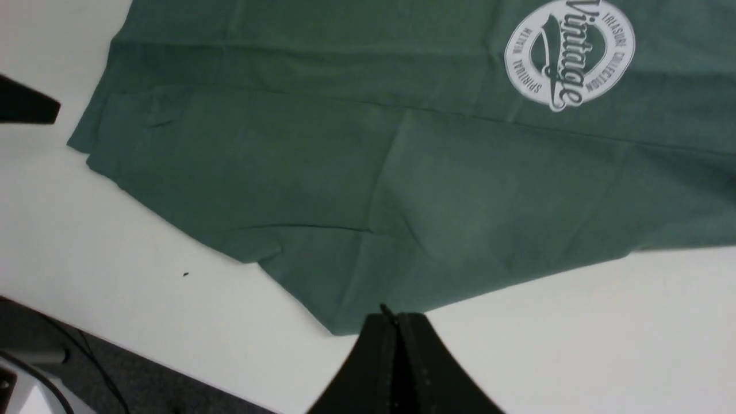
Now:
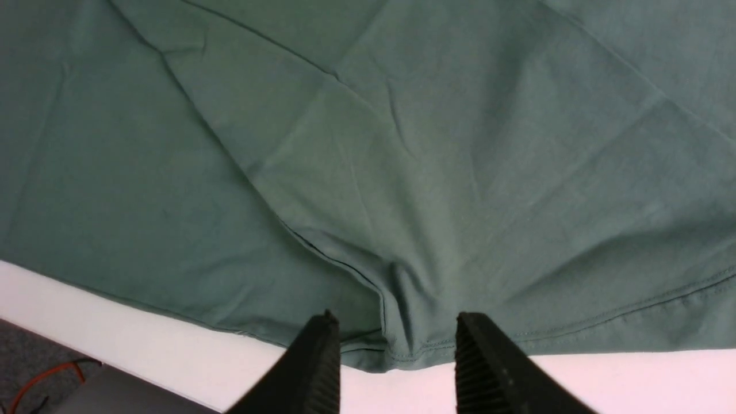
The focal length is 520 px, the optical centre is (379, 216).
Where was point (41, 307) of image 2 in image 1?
[224, 372]
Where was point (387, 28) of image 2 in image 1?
[451, 126]
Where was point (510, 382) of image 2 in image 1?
on the gripper
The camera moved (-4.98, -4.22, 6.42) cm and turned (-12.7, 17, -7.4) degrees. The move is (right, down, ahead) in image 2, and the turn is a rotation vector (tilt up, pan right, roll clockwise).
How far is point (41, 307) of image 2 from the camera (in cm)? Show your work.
In image 1: (224, 372)
Lens distortion: small
Corrected for the turn = (224, 372) rotated by (12.7, -17, 7.4) degrees = (30, 232)
Disparity in y = 232 - 307 = -75 px
Pixels from centre = 232 - 216 = 16 px
Depth = (focal length · move down - pixels from centre · move ahead) / disparity = (520 · (-4.22) - 16 · 6.42) / (-75) = (-2194.4 - 102.72) / (-75) = -2297.12 / (-75) = 30.6 cm
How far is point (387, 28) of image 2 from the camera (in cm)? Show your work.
In image 1: (451, 126)
Lens distortion: small
Corrected for the turn = (451, 126) rotated by (12.7, -17, 7.4) degrees = (315, 1)
Disparity in x = 315 - 387 = -72 px
Pixels from centre = 315 - 379 = -64 px
Depth = (focal length · move right - pixels from centre · move ahead) / disparity = (520 · (-4.98) - (-64) · 6.42) / (-72) = (-2589.6 - (-410.88)) / (-72) = -2178.72 / (-72) = 30.3 cm
